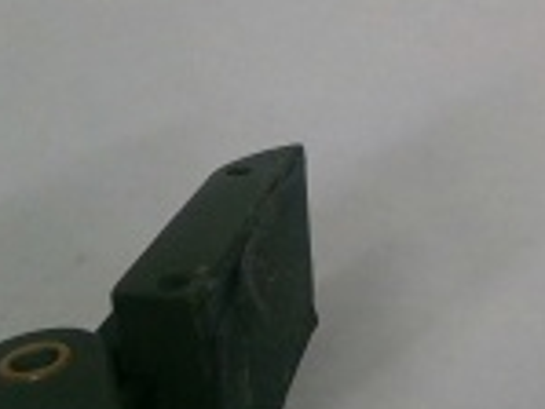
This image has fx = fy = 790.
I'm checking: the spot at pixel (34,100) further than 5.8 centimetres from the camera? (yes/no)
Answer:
Yes.
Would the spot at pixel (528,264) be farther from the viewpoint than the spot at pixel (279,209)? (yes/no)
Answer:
Yes.
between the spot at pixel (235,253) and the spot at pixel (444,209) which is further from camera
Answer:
The spot at pixel (444,209).
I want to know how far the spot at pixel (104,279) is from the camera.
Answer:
13.4 centimetres.
